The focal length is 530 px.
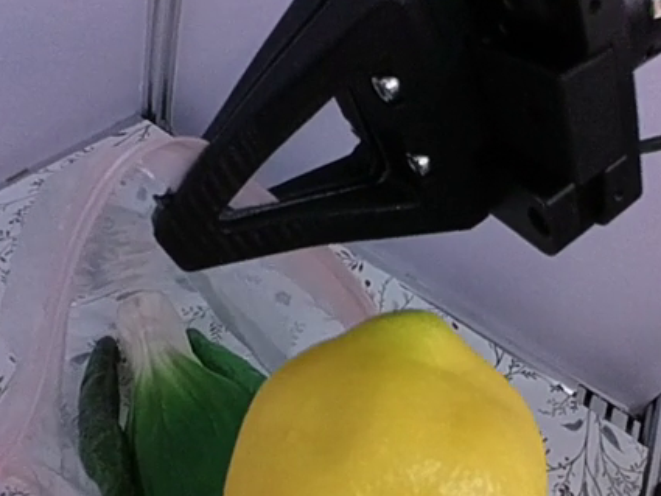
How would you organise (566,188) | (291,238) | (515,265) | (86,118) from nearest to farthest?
1. (566,188)
2. (291,238)
3. (515,265)
4. (86,118)

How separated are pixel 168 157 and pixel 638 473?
0.51 meters

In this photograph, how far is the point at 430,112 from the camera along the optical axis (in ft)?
0.36

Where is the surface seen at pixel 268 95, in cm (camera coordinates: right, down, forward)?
(-1.3, -3.2, 10.7)

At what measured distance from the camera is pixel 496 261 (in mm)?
535

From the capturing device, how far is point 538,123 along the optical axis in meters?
0.10

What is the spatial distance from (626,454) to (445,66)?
48.7 centimetres

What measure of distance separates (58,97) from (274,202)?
536 millimetres

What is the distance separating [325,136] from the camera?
0.57 metres

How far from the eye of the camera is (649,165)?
0.40 m

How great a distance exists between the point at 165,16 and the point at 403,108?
59.0 cm

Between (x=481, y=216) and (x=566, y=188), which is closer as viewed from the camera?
(x=566, y=188)

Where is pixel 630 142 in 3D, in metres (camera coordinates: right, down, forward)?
(0.063, -0.023, 0.099)

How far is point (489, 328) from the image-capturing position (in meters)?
0.54

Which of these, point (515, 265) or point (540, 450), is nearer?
point (540, 450)

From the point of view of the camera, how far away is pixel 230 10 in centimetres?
55.8

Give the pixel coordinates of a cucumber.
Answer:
(100, 428)

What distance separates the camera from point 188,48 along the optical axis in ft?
2.03
